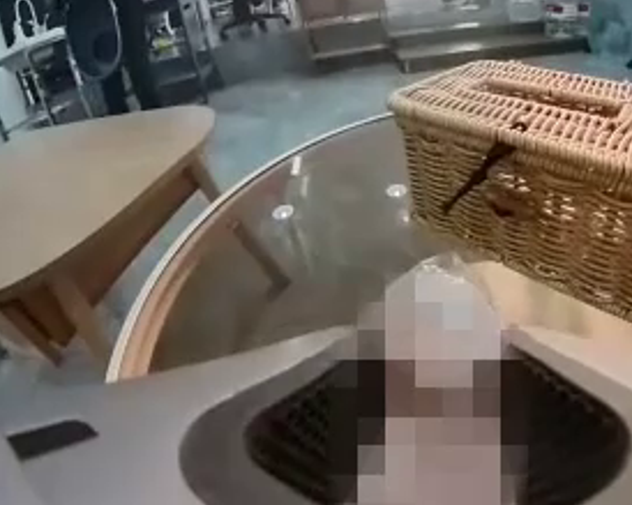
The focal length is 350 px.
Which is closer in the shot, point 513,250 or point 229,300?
point 513,250

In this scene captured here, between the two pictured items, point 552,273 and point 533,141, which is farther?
point 552,273

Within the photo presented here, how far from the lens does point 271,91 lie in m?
2.442

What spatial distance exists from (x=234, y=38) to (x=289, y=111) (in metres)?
1.395

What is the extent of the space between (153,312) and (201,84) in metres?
2.713

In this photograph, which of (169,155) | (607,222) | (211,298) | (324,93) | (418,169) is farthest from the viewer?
(324,93)

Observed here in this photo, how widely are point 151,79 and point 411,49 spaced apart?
2.040 meters

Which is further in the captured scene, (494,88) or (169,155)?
(169,155)

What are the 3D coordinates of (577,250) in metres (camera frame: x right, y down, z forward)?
(0.158, 0.006, 0.178)

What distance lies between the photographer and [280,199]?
0.424 meters

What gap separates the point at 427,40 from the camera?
2272 mm

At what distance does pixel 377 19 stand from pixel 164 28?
64.18 inches

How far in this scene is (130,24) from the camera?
6.891ft

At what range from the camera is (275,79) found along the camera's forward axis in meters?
2.687

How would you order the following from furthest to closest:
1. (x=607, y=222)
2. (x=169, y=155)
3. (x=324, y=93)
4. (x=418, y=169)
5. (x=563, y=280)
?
(x=324, y=93) → (x=169, y=155) → (x=418, y=169) → (x=563, y=280) → (x=607, y=222)

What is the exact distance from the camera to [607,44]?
1.624 m

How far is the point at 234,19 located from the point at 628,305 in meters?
3.806

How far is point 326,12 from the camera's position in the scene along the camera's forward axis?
2255mm

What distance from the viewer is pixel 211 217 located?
0.369 m

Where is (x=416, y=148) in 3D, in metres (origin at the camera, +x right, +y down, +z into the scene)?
(0.070, -0.074, 0.237)

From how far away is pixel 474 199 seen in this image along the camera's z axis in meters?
0.221

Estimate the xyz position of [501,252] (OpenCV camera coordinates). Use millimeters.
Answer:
(133, 5, 234)

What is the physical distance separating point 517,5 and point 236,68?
250.7 cm
